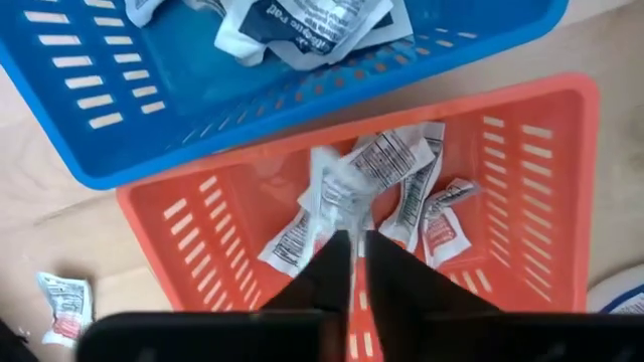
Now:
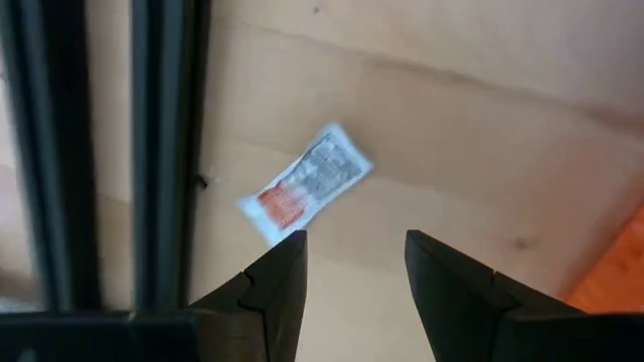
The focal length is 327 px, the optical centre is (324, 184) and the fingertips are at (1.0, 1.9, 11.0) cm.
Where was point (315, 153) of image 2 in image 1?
[52, 290]
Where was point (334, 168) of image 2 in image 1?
[71, 291]
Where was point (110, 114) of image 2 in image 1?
out of view
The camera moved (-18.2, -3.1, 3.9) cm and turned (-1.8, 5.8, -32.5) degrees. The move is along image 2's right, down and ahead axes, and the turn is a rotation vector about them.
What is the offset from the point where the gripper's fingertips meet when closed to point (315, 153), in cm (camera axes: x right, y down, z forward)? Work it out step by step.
In image 1: (52, 290)
Lens distortion: small
Corrected for the turn = (52, 290) rotated by (1.8, -5.8, 32.5) degrees = (-21, 102)
Disparity in x = -21 − 315 = -336 px
Pixels from centre = -21 − 324 = -345 px
Depth = (focal length × move right − pixels from centre × move ahead) / disparity = (327 × (-18.2) − (-345) × 3.9) / (-336) = (-5951.4 − (-1345.5)) / (-336) = -4605.9 / (-336) = 13.7 cm
Right of the camera = (x − centre x) × depth / focal length = (315 − 324) × 13.7 / 327 = -0.4 cm
Down from the camera = (y − centre y) × depth / focal length = (153 − 184) × 13.7 / 327 = -1.3 cm
Offset = (right, down, depth) − fingertips = (-0.4, -1.3, 13.7) − (1.0, 1.9, 11.0) = (-1.4, -3.2, 2.7) cm
Would the fingertips close on that exact spot? no
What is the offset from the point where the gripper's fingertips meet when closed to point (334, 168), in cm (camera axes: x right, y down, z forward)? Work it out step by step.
In image 1: (71, 291)
Lens distortion: small
Corrected for the turn = (71, 291) rotated by (1.8, -5.8, 32.5) degrees = (-2, 114)
Disparity in x = -2 − 334 = -336 px
Pixels from centre = -2 − 324 = -326 px
Depth = (focal length × move right − pixels from centre × move ahead) / disparity = (327 × (-18.2) − (-326) × 3.9) / (-336) = (-5951.4 − (-1271.4)) / (-336) = -4680 / (-336) = 13.9 cm
Right of the camera = (x − centre x) × depth / focal length = (334 − 324) × 13.9 / 327 = 0.4 cm
Down from the camera = (y − centre y) × depth / focal length = (168 − 184) × 13.9 / 327 = -0.7 cm
Offset = (right, down, depth) − fingertips = (0.4, -0.7, 13.9) − (1.0, 1.9, 11.0) = (-0.6, -2.6, 2.9) cm
Would the fingertips close on that exact spot? no
